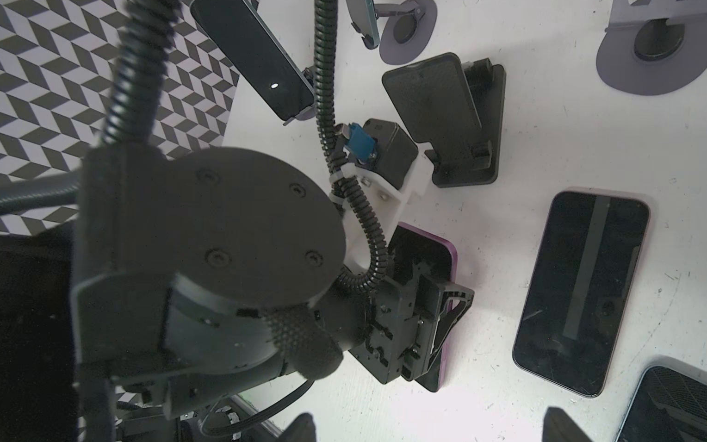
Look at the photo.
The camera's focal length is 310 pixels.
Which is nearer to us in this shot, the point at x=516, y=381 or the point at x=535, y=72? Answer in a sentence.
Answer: Comparing the point at x=516, y=381 with the point at x=535, y=72, the nearer to the camera is the point at x=516, y=381.
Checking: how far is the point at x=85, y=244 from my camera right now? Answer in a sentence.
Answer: Measured from the camera, the point at x=85, y=244 is 8.4cm away.
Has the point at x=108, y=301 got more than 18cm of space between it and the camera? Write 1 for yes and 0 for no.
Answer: 0
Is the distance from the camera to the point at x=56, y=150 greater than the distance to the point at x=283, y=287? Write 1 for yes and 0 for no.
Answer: 1
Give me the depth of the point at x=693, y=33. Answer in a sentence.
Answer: The depth at the point at x=693, y=33 is 20.4cm.
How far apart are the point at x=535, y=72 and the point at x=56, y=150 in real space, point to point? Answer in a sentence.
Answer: From the point at x=535, y=72 to the point at x=56, y=150 it is 65.6cm.
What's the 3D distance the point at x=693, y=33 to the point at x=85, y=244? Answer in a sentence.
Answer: The 3D distance between the point at x=693, y=33 and the point at x=85, y=244 comes to 36.9cm.
